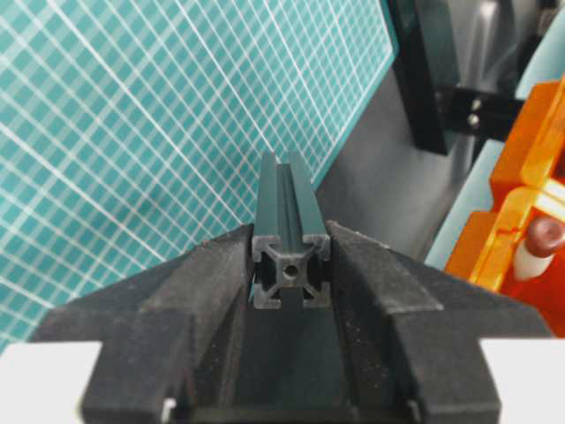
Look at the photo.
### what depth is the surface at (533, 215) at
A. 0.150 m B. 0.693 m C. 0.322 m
C. 0.322 m

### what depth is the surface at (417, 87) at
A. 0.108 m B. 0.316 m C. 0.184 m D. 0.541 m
D. 0.541 m

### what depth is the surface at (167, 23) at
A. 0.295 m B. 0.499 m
A. 0.295 m

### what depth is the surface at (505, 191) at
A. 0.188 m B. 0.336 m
B. 0.336 m

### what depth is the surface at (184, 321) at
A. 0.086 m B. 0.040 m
A. 0.086 m

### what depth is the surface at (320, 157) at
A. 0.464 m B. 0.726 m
A. 0.464 m

